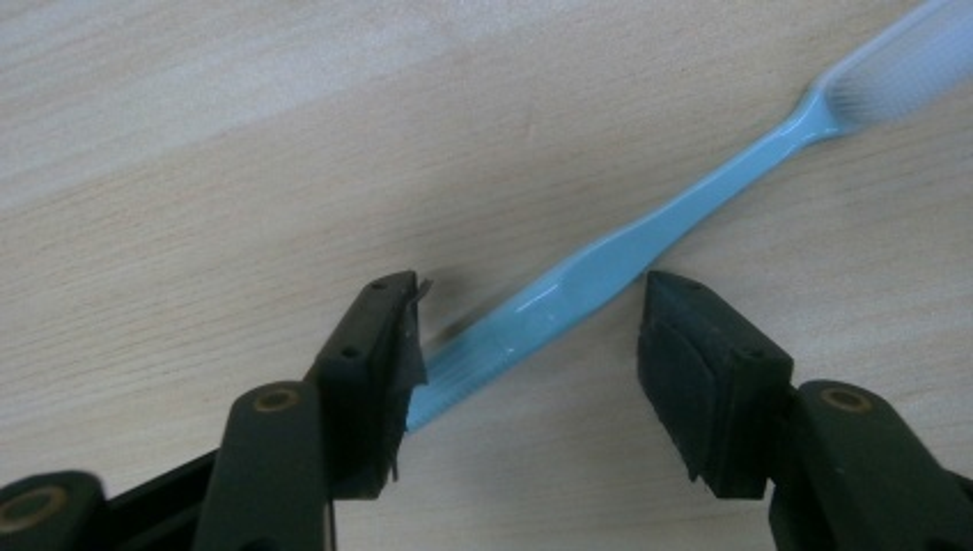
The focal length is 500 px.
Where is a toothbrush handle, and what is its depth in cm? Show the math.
Position in the image: (595, 272)
Opposite edges: (600, 240), (629, 282)
Apparent size = sqrt((629 - 600)^2 + (282 - 240)^2) = 51 px
True size ≈ 1.1 cm
Depth = focal length * true size / apparent size = 500 * 1.1 / 51 = 10.8 cm
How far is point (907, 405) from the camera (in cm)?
11.1
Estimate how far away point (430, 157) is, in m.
0.108
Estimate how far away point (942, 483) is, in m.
0.053
